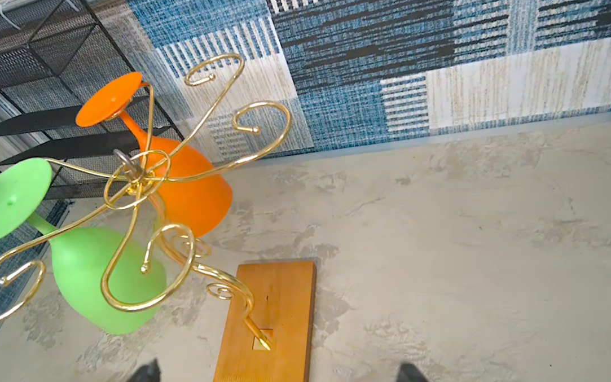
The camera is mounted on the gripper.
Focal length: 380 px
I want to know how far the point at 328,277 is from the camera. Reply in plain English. The distance between the lens and the point at 328,277 is 0.557 m.
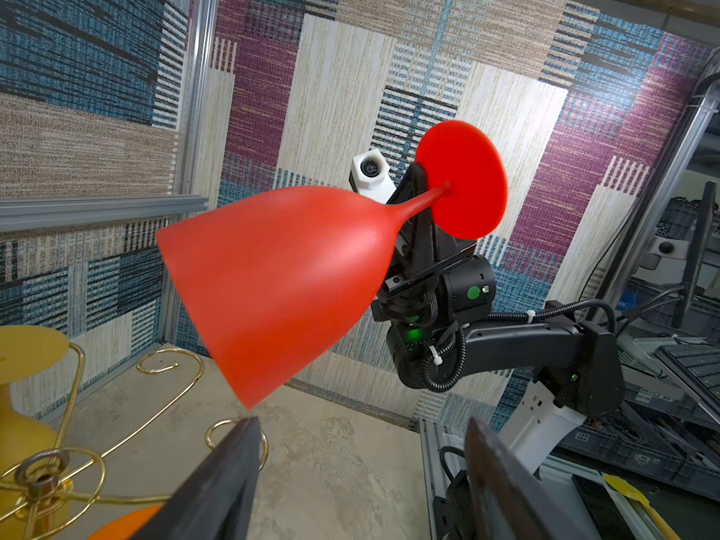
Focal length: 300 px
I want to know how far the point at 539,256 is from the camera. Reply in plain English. The distance between the lens and the point at 539,256 is 0.696 m.
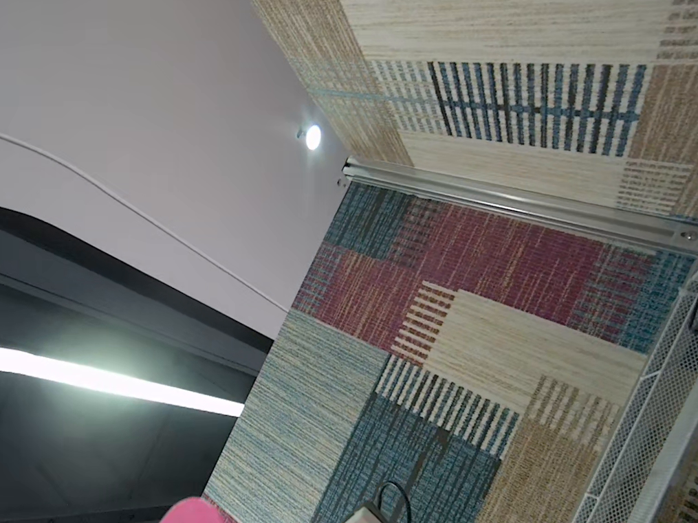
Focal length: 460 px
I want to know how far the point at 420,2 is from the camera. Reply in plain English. The distance between the lens and the point at 420,2 is 0.555 m.
